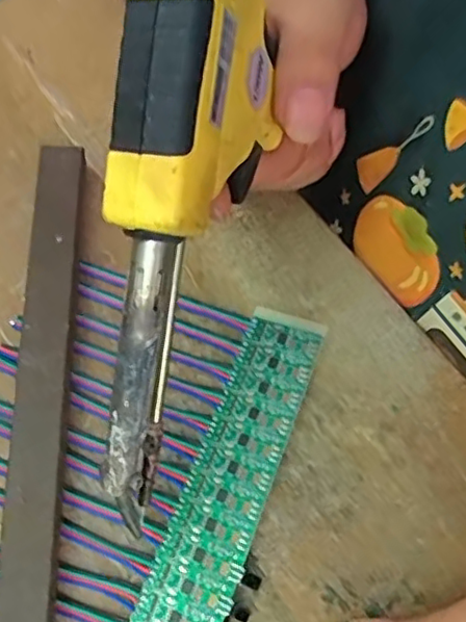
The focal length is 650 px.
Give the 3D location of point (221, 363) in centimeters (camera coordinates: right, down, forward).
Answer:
(-0.5, 2.3, 28.1)

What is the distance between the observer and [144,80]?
0.618 feet

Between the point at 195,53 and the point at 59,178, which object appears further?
the point at 59,178

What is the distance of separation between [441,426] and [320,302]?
7.4cm

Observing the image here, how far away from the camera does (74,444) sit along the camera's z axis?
261mm

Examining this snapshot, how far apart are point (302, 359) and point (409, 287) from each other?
0.194ft

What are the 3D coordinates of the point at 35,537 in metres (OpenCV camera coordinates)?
(-0.072, 0.083, 0.233)

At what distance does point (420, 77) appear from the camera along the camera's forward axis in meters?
0.27

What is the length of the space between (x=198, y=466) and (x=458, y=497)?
0.353 feet

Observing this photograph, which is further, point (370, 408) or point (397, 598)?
point (370, 408)

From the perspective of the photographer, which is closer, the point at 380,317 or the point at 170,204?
the point at 170,204

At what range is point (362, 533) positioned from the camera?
262mm

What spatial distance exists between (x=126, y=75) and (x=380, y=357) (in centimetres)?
16.5

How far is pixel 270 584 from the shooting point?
0.25m

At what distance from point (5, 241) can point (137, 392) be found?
13.1cm

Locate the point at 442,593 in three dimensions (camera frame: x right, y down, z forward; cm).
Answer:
(8.1, 11.0, 25.4)

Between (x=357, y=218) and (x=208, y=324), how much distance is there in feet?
0.29

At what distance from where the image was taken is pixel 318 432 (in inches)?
10.88

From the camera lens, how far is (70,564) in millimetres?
243

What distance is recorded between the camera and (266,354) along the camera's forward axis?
0.923ft

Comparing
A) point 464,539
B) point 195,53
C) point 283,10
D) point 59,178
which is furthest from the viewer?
point 59,178

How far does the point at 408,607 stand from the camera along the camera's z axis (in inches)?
9.89

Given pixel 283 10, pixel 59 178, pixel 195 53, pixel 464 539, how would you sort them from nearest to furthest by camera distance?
pixel 195 53 < pixel 283 10 < pixel 464 539 < pixel 59 178
